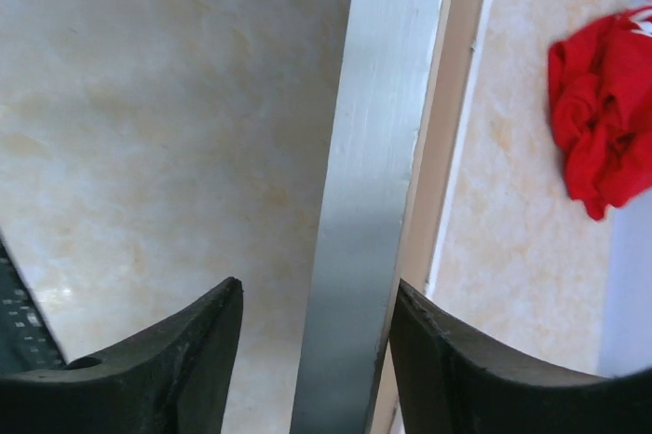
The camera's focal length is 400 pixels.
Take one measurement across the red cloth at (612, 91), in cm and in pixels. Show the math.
Actual size: about 21.5 cm
Edge pixels: (586, 26), (651, 185)
Size in pixels = sqrt((651 - 586)^2 + (185 - 26)^2) = 172 px
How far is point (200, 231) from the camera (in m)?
0.30
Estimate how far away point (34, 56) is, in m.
0.23
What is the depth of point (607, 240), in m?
0.63
